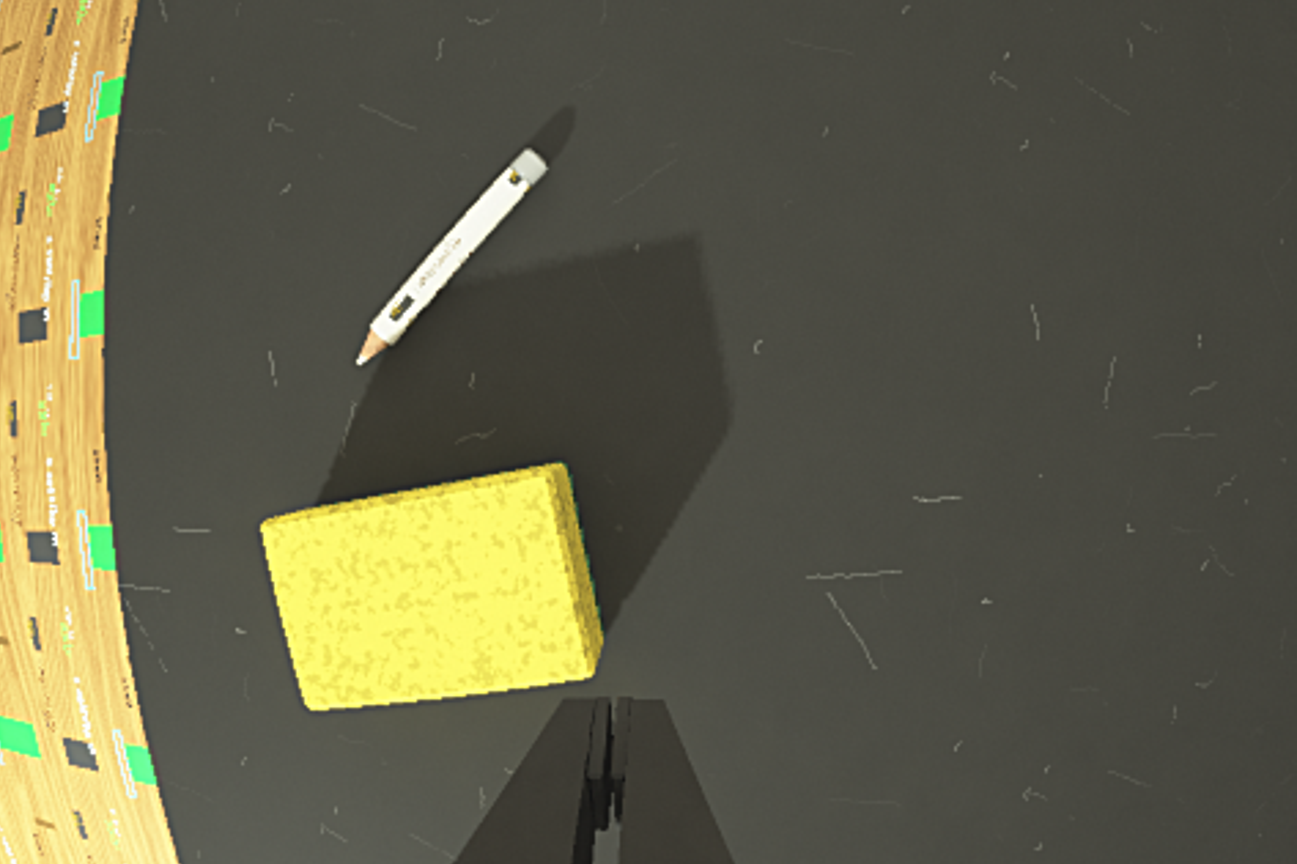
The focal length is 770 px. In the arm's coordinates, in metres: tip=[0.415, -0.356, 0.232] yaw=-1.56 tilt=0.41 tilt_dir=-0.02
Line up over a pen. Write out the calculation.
Pen: at (453, 250)
Spot straight below the gripper: (646, 555)
Gap right in the picture ≈ -0.062 m
Gap up in the picture ≈ 0.101 m
Picture right, in the arm's axes = (cos(yaw), sin(yaw)) = (cos(-1.56), sin(-1.56)) = (0.011, -1.000)
Picture up, in the arm's axes = (-sin(yaw), cos(yaw)) = (1.000, 0.011)
Move = gap right × picture right + gap up × picture up = -0.062 × (0.011, -1.000) + 0.101 × (1.000, 0.011) = (0.100, 0.063) m
Target = tip + move = (0.415, -0.356) + (0.100, 0.063) = (0.515, -0.293) m
Distance to move = √(0.100² + 0.063²) = 0.118 m
Lined up already (within 0.02 m)? 0.118 ≥ 0.02, so no
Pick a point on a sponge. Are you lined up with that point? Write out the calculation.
Sponge: at (437, 591)
Spot straight below the gripper: (646, 555)
Gap right in the picture ≈ -0.060 m
Gap up in the picture ≈ -0.004 m
Picture right, in the arm's axes = (cos(yaw), sin(yaw)) = (cos(-1.56), sin(-1.56)) = (0.011, -1.000)
Picture up, in the arm's axes = (-sin(yaw), cos(yaw)) = (1.000, 0.011)
Move = gap right × picture right + gap up × picture up = -0.060 × (0.011, -1.000) + (-0.004) × (1.000, 0.011) = (-0.005, 0.060) m
Target = tip + move = (0.415, -0.356) + (-0.005, 0.060) = (0.410, -0.296) m
Distance to move = √((-0.005)² + 0.060²) = 0.060 m
Lined up (within 0.02 m)? 0.060 ≥ 0.02, so no
